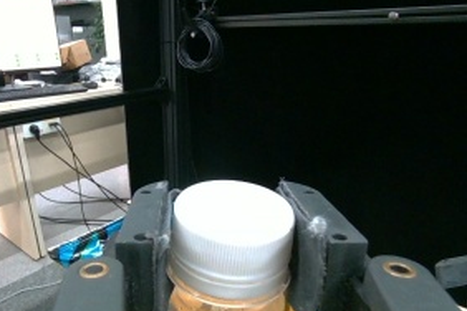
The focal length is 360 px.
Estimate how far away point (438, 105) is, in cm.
96.3
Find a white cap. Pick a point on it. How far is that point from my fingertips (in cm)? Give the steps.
Where the fingertips would meet: at (225, 209), depth ≈ 11.4 cm
White cap: at (232, 215), depth ≈ 7.8 cm
Ahead = object depth - fingertip depth = 7.8 - 11.4 = -3.6 cm
Right of the fingertips ≈ -0.1 cm
Down from the fingertips ≈ -0.1 cm
Straight-line distance = √(ahead² + right² + down²) = √((-3.6)² + (-0.1)² + (-0.1)²) = 3.6 cm
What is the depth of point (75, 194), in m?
2.178
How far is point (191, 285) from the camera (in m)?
0.077
